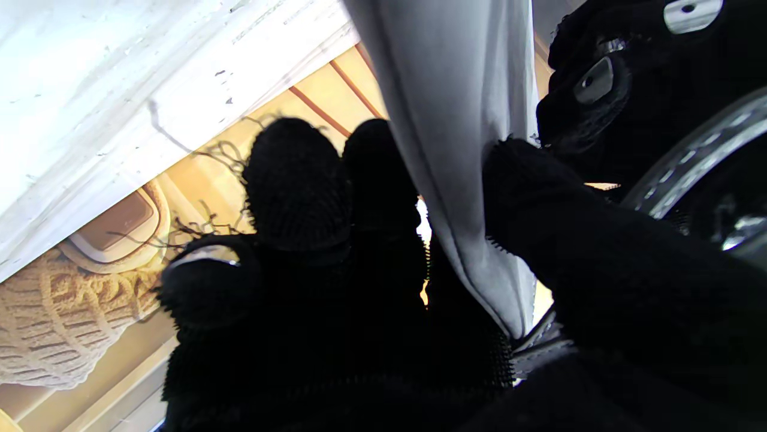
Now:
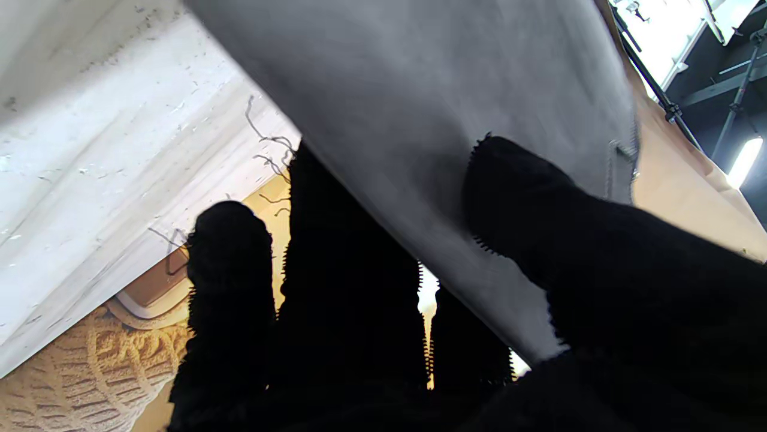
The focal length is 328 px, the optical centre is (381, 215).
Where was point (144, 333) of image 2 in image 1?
[102, 277]
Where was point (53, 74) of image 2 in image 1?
out of view
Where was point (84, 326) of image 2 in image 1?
[36, 269]
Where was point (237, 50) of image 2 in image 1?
moved
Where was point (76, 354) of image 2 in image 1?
[29, 297]
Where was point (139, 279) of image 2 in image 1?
[94, 222]
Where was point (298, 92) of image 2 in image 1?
moved
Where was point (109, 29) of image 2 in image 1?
out of view
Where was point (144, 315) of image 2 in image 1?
[101, 259]
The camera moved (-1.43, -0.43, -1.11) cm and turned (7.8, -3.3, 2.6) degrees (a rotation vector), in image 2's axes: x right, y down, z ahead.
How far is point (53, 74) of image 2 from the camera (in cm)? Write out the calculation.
In image 1: out of view, so can't triangulate
Depth ≈ 11.7 cm
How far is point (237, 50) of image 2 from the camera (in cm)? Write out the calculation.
In image 1: it moved, so can't triangulate
Depth ≈ 7.8 cm
